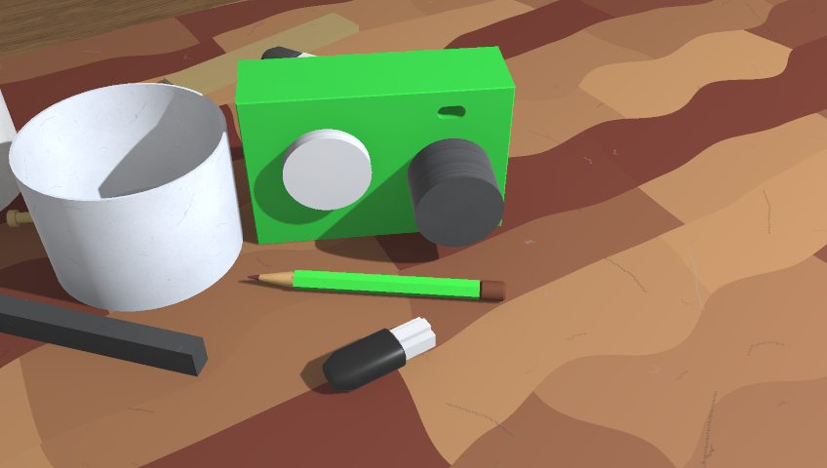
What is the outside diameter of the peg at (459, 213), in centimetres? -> Around 4 cm
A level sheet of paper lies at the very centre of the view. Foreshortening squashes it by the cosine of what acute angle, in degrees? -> Around 49°
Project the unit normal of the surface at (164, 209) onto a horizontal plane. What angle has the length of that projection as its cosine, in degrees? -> Around 1°
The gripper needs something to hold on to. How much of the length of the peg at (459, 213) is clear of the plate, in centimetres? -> Around 3 cm
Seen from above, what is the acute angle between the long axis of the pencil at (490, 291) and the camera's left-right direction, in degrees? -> Around 4°
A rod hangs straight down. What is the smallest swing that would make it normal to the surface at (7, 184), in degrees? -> Around 90°
